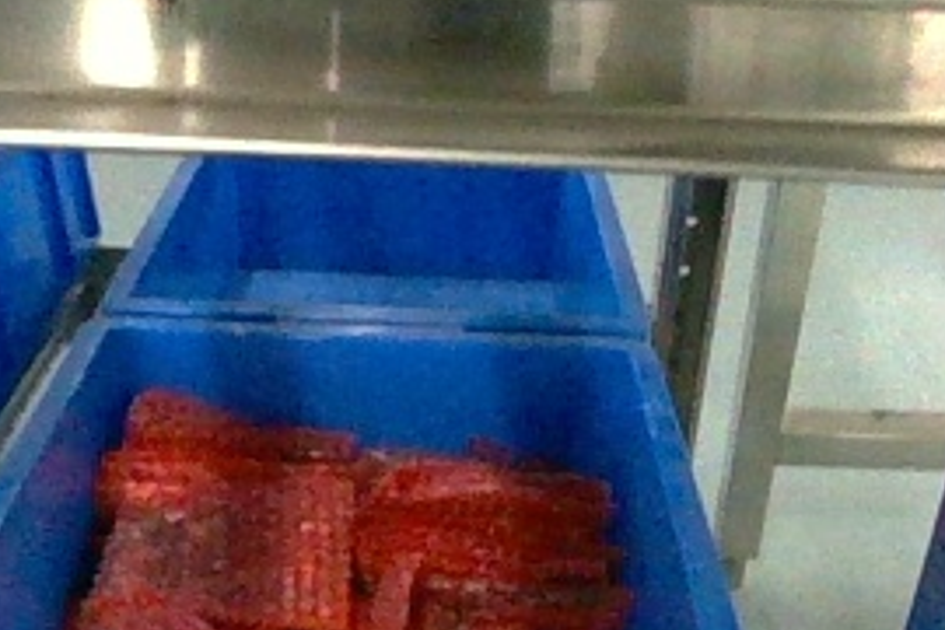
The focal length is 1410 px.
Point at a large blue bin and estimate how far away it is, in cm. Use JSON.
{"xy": [253, 236], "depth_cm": 133.5}
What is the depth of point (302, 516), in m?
0.78
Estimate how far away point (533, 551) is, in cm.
77.9
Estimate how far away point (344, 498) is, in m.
0.79
